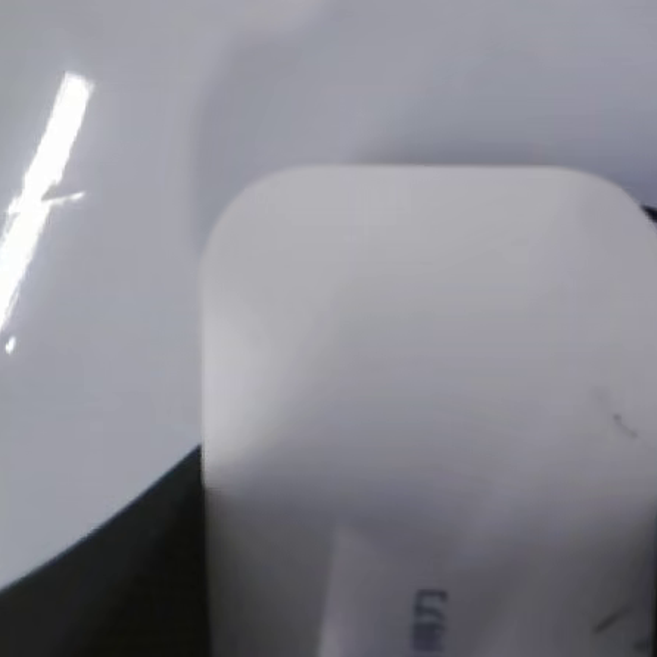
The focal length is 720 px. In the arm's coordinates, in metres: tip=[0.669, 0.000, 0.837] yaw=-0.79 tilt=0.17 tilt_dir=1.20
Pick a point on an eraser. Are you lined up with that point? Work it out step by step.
Eraser: at (433, 383)
Going straight down, the gripper lands at: (429, 478)
Gap right in the image ≈ 0.002 m
Gap up in the image ≈ 0.023 m
Image right, in the arm's axes = (cos(yaw), sin(yaw)) = (cos(-0.79), sin(-0.79)) = (0.704, -0.710)
Image up, in the arm's axes = (-sin(yaw), cos(yaw)) = (0.710, 0.704)
Move = gap right × image right + gap up × image up = 0.002 × (0.704, -0.710) + 0.023 × (0.710, 0.704) = (0.018, 0.015) m
Target = tip + move = (0.669, 0.000) + (0.018, 0.015) = (0.687, 0.015) m
Length of the move = √(0.018² + 0.015²) = 0.023 m
Lined up (within 0.02 m)? 0.023 ≥ 0.02, so no
